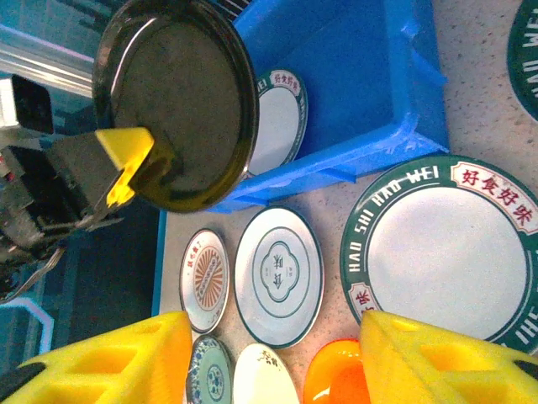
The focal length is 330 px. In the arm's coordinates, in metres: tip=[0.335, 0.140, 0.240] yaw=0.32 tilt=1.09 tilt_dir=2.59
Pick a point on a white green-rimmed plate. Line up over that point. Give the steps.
White green-rimmed plate: at (277, 118)
Where the gripper would land: (520, 311)
Offset right in the picture ≈ -0.242 m
Offset up in the picture ≈ 0.260 m
Picture right, in the arm's axes = (cos(yaw), sin(yaw)) = (cos(0.32), sin(0.32)) = (0.949, 0.315)
Picture up, in the arm's axes = (-sin(yaw), cos(yaw)) = (-0.315, 0.949)
Move = offset right × picture right + offset up × picture up = -0.242 × (0.949, 0.315) + 0.260 × (-0.315, 0.949) = (-0.312, 0.171) m
New position = tip + move = (0.335, 0.140) + (-0.312, 0.171) = (0.023, 0.311) m
Length of the move = √((-0.312)² + 0.171²) = 0.356 m
Lined up before moving (within 0.02 m)? 0.356 ≥ 0.02, so no
